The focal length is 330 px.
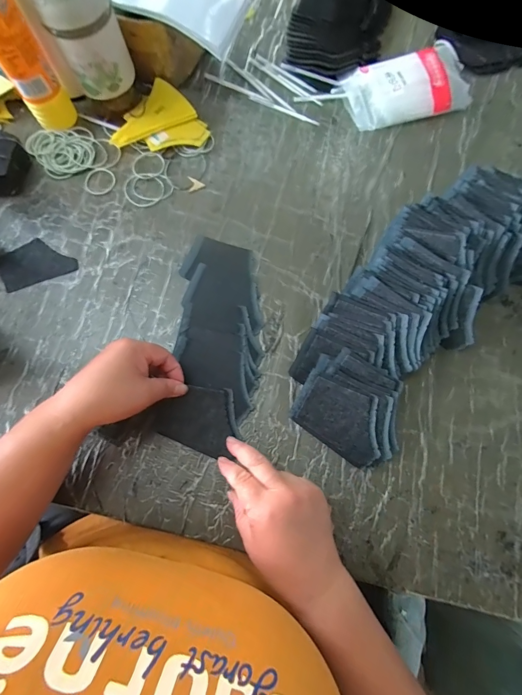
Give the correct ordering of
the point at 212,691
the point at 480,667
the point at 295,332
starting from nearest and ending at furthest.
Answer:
the point at 212,691
the point at 295,332
the point at 480,667

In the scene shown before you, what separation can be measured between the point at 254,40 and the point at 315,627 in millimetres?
749

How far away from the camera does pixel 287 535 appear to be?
0.277 metres

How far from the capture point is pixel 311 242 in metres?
0.440

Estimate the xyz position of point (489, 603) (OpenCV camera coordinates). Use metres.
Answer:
(0.228, 0.255, 0.331)

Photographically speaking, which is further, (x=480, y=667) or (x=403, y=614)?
(x=480, y=667)

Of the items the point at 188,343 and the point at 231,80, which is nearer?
the point at 188,343

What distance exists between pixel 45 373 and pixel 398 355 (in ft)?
1.351

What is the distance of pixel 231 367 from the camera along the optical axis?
1.270ft

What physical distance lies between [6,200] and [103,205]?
0.127 meters

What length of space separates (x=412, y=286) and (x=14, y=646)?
41.7 cm

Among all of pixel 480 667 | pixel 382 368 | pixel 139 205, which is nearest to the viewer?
pixel 382 368

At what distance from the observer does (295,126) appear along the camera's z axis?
489mm

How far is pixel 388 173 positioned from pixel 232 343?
1.062 ft

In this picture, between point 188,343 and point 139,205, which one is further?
point 139,205

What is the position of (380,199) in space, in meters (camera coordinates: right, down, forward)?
(0.163, -0.202, 0.451)

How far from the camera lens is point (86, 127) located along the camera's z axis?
476mm

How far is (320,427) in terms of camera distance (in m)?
0.368

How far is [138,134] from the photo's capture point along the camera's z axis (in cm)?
46.3

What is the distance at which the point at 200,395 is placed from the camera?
0.375 metres

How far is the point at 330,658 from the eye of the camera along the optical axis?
0.841 feet

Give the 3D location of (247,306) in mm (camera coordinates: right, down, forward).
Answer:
(-17, -51, 413)

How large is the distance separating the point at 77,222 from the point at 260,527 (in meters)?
0.432
